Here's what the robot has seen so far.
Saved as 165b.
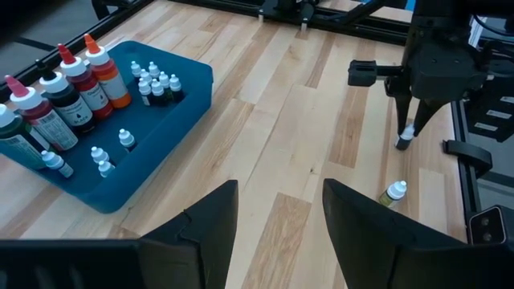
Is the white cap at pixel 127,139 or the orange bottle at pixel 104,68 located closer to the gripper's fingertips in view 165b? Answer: the white cap
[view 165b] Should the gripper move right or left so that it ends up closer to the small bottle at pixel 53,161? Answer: left
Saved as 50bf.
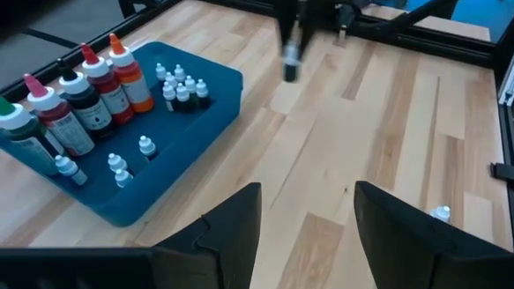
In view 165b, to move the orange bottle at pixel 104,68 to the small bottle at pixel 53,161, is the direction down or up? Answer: down
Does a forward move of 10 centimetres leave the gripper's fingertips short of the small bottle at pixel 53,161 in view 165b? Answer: yes
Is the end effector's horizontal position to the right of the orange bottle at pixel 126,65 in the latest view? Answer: yes
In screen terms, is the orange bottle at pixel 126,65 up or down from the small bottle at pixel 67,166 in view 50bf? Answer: up
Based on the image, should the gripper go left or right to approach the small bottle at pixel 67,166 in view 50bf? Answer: left
